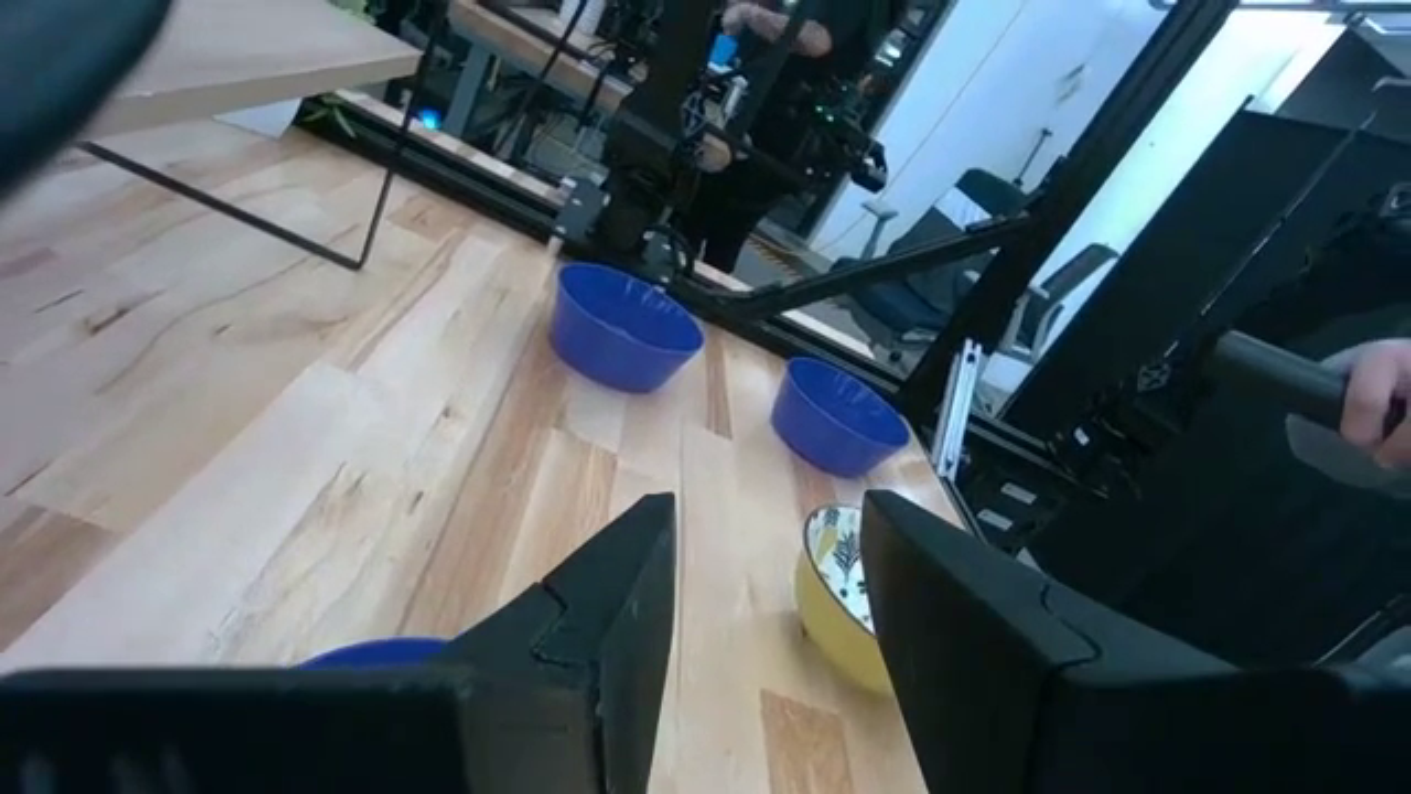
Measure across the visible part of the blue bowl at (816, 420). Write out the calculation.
Real size ~ 10.0 cm
Edges: (781, 389), (888, 454)
Size in pixels = sqrt((888 - 781)**2 + (454 - 389)**2) = 125 px
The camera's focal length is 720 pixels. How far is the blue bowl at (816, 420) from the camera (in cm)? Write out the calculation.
Depth = focal length * real size / size in pixels = 720 * 10.0 / 125 = 57.6 cm
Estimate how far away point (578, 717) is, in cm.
5.4
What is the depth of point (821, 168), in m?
2.005
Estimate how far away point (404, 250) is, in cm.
53.8
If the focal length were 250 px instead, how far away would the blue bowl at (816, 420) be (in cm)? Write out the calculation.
Depth = focal length * real size / size in pixels = 250 * 10.0 / 125 = 20.0 cm
